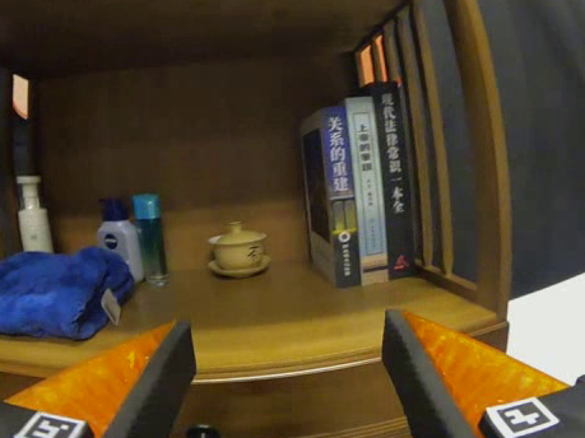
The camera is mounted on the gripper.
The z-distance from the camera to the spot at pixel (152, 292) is 21.4 inches.
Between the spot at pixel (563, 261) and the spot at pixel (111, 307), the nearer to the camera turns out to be the spot at pixel (111, 307).
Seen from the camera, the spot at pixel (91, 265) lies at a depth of 16.6 inches.
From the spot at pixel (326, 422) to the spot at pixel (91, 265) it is 11.9 inches.
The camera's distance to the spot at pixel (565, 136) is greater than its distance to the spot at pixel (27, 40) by 26.1 inches.
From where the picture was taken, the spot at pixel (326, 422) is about 12.9 inches away.
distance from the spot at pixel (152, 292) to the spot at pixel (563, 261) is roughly 46.3 inches
